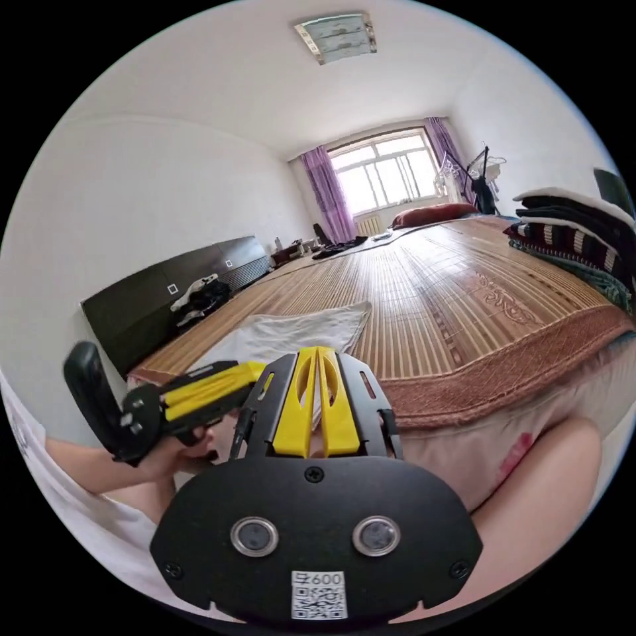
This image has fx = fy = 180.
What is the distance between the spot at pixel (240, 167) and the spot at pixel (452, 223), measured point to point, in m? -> They're about 3.78 m apart.
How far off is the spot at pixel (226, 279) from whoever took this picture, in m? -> I'd estimate 2.08 m.
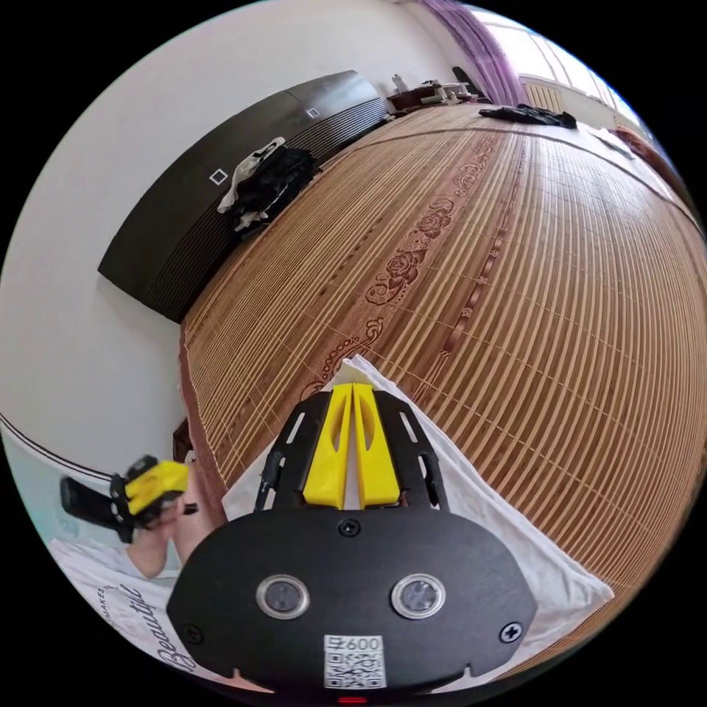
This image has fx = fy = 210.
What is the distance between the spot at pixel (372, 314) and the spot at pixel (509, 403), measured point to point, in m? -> They're about 0.21 m apart.
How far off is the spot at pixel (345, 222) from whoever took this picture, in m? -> I'd estimate 0.42 m.
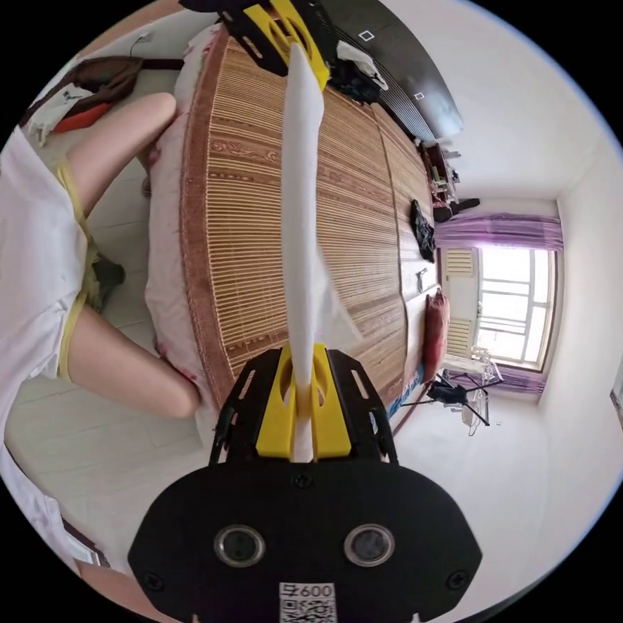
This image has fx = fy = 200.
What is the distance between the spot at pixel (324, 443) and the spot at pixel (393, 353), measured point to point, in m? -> They're about 1.24 m apart.
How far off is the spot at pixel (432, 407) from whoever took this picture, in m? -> I'd estimate 3.41 m.
